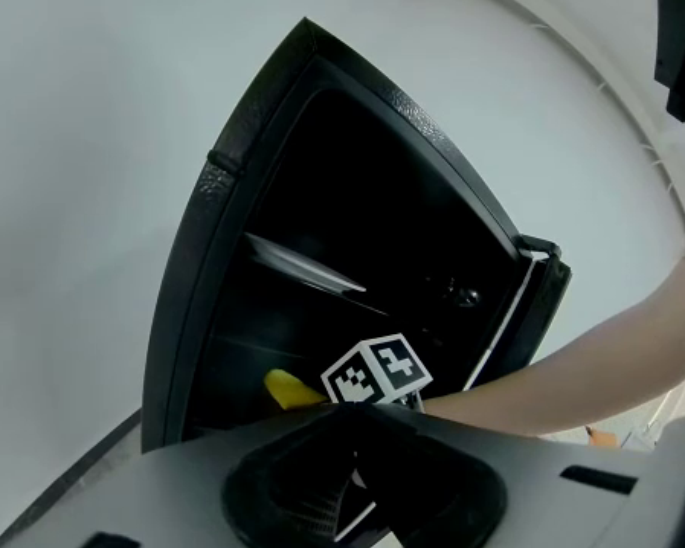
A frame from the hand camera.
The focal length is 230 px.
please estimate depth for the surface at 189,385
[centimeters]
13.6 centimeters
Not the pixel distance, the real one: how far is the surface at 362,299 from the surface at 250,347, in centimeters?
28.9 centimeters
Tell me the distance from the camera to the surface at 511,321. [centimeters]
26.4 centimeters
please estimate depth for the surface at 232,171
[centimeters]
11.6 centimeters
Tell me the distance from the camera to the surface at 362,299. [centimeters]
32.5 centimeters
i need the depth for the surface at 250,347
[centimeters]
46.2 centimeters
